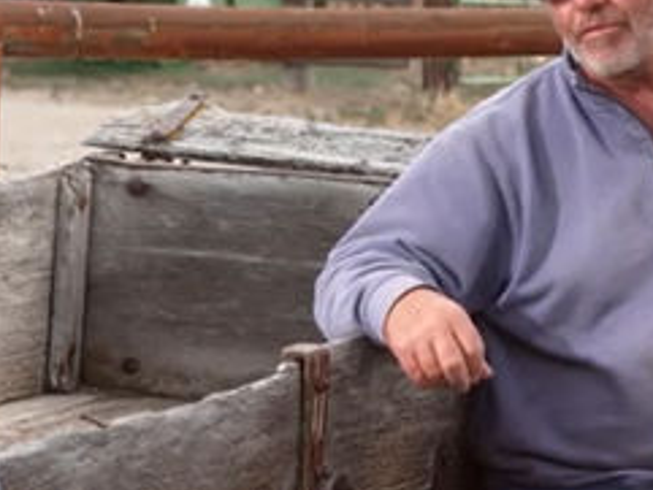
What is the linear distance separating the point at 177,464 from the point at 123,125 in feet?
6.53

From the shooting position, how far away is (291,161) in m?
4.49

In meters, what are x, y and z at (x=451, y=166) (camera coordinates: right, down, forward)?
(0.16, -0.10, 3.45)

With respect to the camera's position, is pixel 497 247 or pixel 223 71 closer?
pixel 497 247

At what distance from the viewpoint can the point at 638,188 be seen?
337 cm

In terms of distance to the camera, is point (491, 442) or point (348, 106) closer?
point (491, 442)

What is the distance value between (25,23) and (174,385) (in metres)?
0.68

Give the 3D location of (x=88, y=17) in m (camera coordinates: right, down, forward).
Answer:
(-0.42, -0.41, 4.83)

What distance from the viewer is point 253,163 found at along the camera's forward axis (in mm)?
4580

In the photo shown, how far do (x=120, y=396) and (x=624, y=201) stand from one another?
60.2 inches

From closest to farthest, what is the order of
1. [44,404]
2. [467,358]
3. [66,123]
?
1. [467,358]
2. [44,404]
3. [66,123]

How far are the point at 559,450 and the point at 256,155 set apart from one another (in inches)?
52.1

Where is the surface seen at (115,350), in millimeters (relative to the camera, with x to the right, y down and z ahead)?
(-363, 182, 4669)

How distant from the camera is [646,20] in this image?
345 cm

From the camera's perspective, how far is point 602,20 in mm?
3451

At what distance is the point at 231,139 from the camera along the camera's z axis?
15.3 feet

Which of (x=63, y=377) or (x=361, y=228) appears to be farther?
(x=63, y=377)

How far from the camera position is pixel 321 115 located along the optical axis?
13.9 m

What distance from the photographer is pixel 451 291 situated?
3.39 m

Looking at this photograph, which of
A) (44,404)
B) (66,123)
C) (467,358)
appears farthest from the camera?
(66,123)

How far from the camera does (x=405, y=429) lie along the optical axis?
331 centimetres

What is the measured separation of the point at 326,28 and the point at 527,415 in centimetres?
210

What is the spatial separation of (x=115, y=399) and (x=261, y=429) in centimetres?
170
